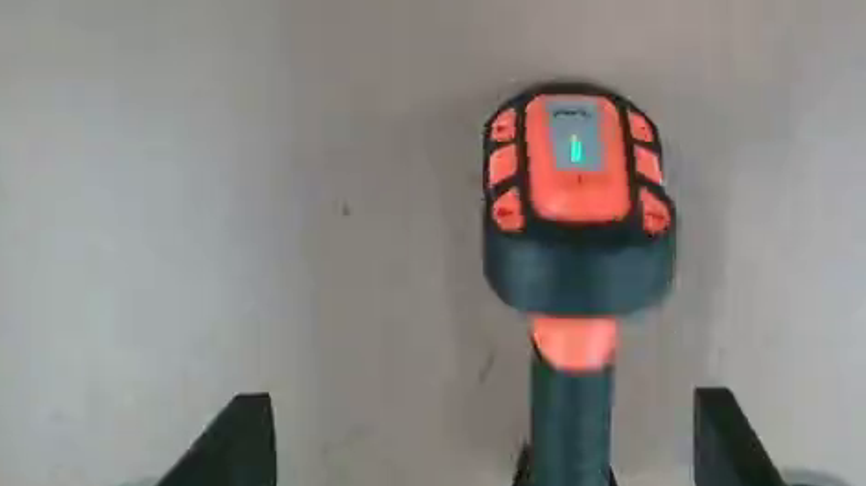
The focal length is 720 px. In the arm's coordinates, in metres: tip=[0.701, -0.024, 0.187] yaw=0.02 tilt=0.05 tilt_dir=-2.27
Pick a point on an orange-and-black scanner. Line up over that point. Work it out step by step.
Orange-and-black scanner: pixel (577, 216)
Going straight down, the gripper lands at: (514, 263)
Offset right in the image ≈ 0.022 m
Offset up in the image ≈ 0.016 m
Image right, in the arm's axes = (cos(yaw), sin(yaw)) = (cos(0.02), sin(0.02)) = (1.000, 0.020)
Image up, in the arm's axes = (-sin(yaw), cos(yaw)) = (-0.020, 1.000)
Move = offset right * image right + offset up * image up = 0.022 * (1.000, 0.020) + 0.016 * (-0.020, 1.000) = (0.022, 0.016) m
Goal = tip + move = (0.701, -0.024) + (0.022, 0.016) = (0.723, -0.008) m
Distance to move = sqrt(0.022^2 + 0.016^2) = 0.027 m
Lined up before moving (within 0.02 m)? 0.027 >= 0.02, so no
